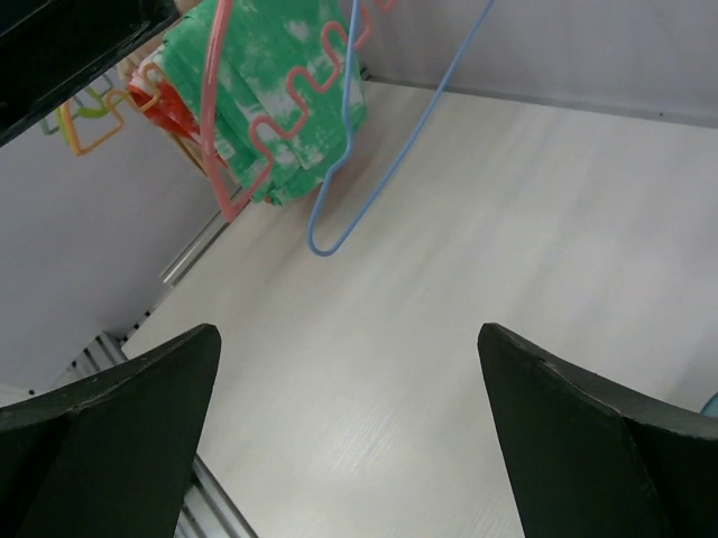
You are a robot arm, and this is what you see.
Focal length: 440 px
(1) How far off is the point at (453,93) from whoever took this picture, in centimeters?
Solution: Looks like 77.1 cm.
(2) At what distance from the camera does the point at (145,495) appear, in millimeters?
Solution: Close to 97 mm.
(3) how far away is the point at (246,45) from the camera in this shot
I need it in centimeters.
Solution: Looks like 48.3 cm.
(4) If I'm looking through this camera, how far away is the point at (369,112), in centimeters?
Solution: I'd estimate 84.6 cm.
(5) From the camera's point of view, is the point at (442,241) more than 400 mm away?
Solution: Yes
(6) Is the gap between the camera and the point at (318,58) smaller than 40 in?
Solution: Yes
